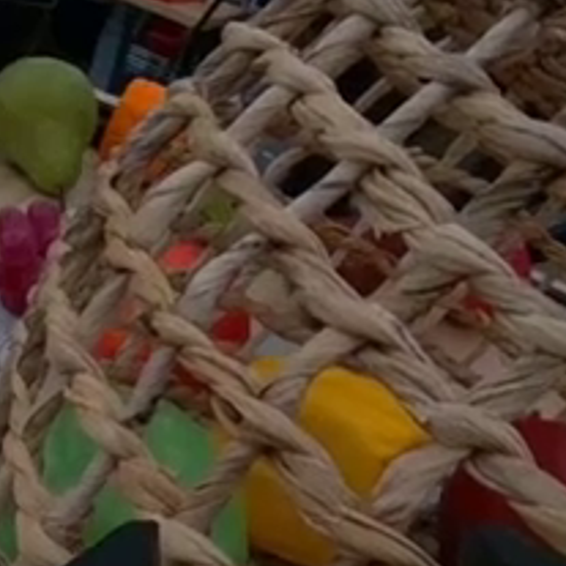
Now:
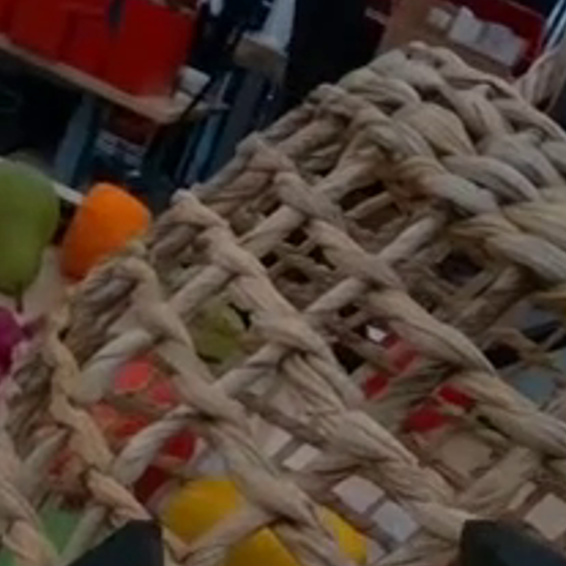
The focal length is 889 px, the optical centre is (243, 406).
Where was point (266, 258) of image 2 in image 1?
[333, 75]
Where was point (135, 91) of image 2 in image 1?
out of view
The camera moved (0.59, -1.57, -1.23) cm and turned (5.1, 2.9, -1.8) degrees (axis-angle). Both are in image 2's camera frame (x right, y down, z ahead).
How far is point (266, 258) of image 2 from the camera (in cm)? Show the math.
Same point in image 1: (333, 75)
Lens distortion: small
With the camera's turn undone = (333, 75) rotated by (-5.1, -2.9, 1.8) degrees = (295, 166)
Disparity in y = 166 - 258 = -92 px
Pixels from centre = 166 - 406 = -240 px
Depth = (focal length · move down - pixels from centre · move ahead) / disparity = (889 · (-1.57) - (-240) · (-1.23)) / (-92) = (-1395.73 - 295.2) / (-92) = -1690.93 / (-92) = 18.4 cm
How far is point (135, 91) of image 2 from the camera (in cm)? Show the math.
Same point in image 1: out of view, so can't triangulate
Depth ≈ 248.7 cm
